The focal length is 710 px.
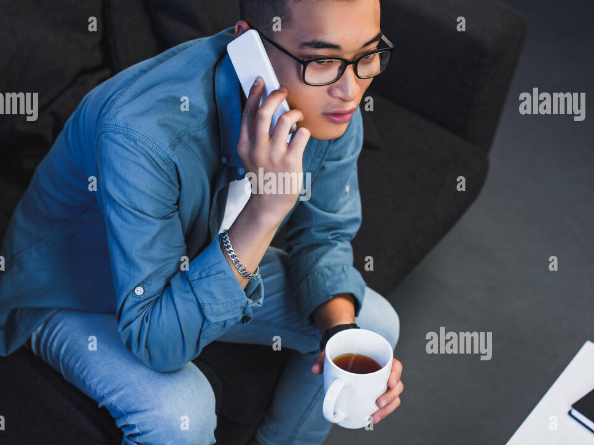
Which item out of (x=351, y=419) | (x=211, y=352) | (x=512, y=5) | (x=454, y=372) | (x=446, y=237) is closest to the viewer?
(x=351, y=419)

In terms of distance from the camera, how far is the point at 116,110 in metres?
1.12

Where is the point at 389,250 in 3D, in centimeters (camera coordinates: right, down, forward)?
(23, 7, 175)

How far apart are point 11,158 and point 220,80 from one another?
714mm

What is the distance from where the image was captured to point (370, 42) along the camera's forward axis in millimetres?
1135

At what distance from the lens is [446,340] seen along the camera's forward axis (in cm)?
203

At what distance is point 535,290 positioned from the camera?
2.18m

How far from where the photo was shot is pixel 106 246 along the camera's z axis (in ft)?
4.24

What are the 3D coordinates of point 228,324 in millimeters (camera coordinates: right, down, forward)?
(-114, 170, 1177)

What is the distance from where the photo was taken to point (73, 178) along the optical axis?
1.25 m

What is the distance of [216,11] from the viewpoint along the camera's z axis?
184 cm

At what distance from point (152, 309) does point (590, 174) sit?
201cm

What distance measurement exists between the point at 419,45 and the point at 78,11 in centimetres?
95

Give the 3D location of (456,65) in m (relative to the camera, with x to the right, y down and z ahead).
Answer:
(0.45, -0.44, 2.01)

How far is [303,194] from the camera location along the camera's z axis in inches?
56.4

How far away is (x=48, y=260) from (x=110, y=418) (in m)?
0.32

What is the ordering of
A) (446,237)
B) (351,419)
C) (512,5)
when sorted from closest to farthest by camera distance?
(351,419), (446,237), (512,5)

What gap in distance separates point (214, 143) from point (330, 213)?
1.12 feet

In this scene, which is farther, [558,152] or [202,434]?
[558,152]

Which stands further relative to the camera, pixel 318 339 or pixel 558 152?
pixel 558 152

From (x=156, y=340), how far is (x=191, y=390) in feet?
0.54

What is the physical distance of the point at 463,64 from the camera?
2.00 meters
